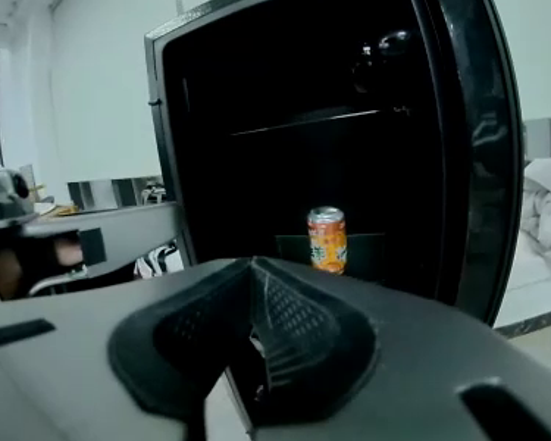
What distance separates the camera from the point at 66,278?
0.271 ft

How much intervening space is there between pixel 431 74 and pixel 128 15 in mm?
1468

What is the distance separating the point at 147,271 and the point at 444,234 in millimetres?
1194

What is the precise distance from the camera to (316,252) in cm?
39.6

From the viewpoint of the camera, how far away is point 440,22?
115 millimetres

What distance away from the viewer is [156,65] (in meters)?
0.231

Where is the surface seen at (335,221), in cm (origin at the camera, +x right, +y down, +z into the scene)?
(10.0, 0.3, 37.2)

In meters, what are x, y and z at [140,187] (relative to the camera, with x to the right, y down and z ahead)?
(-0.894, -0.179, 1.319)

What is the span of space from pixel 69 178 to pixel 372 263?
2.219 metres

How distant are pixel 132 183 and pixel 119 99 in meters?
0.579

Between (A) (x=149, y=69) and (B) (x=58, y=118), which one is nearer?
(A) (x=149, y=69)

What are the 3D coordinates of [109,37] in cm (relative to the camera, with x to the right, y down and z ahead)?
(-100.7, -102.1, 80.7)

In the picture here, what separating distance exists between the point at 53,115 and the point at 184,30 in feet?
7.266

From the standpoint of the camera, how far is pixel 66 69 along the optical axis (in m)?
1.029

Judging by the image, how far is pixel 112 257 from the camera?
9.9 centimetres

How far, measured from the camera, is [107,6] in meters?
0.722

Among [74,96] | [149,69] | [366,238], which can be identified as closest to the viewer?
[149,69]

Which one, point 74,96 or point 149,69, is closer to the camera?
point 149,69

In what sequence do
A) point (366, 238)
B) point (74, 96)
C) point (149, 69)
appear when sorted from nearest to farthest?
point (149, 69), point (366, 238), point (74, 96)

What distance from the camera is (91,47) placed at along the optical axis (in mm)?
877

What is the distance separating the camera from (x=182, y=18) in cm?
19.3

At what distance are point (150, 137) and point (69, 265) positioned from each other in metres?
1.126
